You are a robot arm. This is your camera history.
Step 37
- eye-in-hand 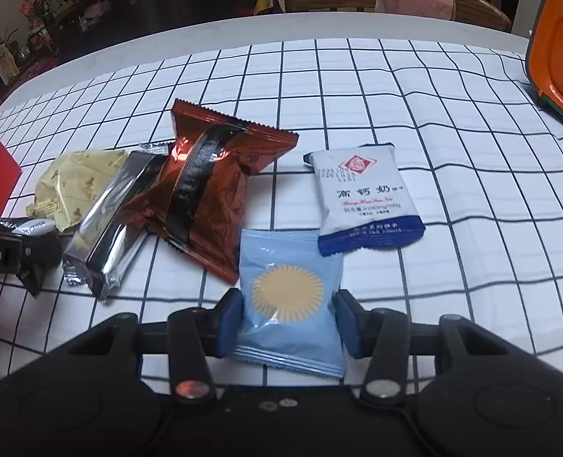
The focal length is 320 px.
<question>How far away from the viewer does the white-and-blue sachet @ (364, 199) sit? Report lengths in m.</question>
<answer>about 0.186m</answer>
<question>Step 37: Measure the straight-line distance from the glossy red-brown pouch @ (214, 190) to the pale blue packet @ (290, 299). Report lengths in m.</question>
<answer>about 0.070m</answer>
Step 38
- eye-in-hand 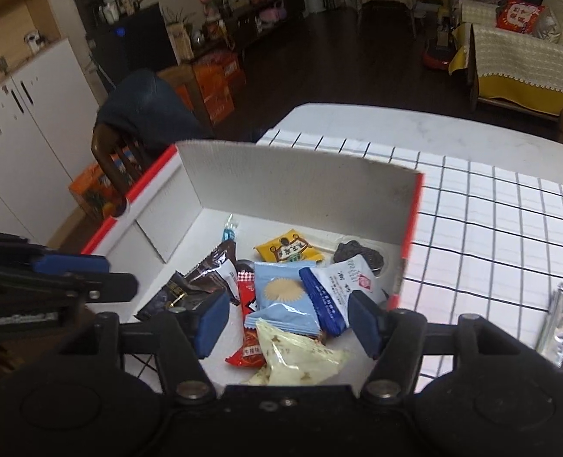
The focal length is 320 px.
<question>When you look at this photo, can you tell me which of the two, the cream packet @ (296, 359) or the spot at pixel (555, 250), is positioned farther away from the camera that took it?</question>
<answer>the spot at pixel (555, 250)</answer>
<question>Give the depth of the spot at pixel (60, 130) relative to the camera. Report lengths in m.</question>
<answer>about 1.456m</answer>
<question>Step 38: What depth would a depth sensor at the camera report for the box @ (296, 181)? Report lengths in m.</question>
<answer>about 0.338m</answer>
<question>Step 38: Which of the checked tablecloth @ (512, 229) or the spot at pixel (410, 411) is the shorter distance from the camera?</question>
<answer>the spot at pixel (410, 411)</answer>
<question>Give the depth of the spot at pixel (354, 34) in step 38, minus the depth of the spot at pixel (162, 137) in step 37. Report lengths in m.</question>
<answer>2.622m</answer>
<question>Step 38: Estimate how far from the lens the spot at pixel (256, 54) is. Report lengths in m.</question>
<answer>about 2.916m</answer>
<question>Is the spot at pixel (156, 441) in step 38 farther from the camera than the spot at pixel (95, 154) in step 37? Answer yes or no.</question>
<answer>no</answer>
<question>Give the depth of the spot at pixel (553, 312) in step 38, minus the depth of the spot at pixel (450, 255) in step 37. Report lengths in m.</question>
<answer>0.050m</answer>
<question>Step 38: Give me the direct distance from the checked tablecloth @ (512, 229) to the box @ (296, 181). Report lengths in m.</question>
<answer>about 0.271m</answer>
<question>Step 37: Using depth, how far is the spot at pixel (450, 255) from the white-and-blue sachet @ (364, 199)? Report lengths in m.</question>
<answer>about 0.065m</answer>
